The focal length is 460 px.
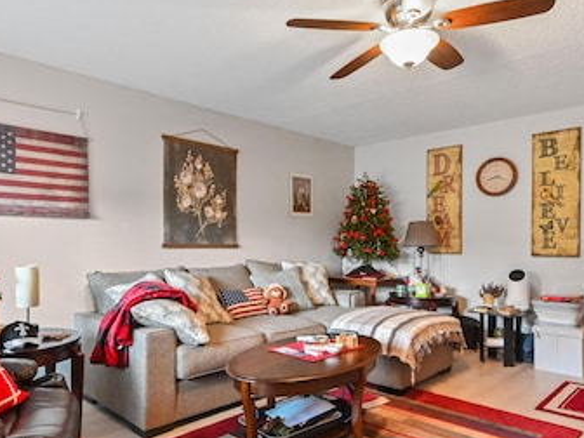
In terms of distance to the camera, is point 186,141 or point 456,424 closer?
point 456,424

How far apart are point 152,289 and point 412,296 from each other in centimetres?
286

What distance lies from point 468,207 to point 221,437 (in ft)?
11.8

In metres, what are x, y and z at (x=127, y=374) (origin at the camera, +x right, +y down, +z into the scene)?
(-1.00, 0.95, 2.69)

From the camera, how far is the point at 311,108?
4361 mm

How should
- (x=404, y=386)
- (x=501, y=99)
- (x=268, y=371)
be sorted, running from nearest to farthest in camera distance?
(x=268, y=371)
(x=404, y=386)
(x=501, y=99)

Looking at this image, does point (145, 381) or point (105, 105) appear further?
point (105, 105)

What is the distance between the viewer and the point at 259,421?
93.6 inches

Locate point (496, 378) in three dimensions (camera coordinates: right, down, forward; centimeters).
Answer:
(168, 132, 371)

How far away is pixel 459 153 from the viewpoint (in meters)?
5.07

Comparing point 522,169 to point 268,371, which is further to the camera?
point 522,169

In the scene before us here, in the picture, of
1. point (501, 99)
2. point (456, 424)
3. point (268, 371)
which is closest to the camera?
point (268, 371)

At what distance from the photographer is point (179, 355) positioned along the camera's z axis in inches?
106

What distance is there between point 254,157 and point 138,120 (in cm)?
130

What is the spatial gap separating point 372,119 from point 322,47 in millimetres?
1785

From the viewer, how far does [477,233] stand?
16.1 feet

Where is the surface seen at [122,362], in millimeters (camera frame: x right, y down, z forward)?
(-1028, 874, 2692)

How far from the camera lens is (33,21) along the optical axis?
8.83 ft

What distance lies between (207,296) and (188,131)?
1.57 meters

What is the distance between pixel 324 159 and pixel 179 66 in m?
2.55

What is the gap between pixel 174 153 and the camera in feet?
13.3

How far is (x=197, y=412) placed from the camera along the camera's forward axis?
2.80 metres

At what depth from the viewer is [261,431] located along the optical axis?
225 cm
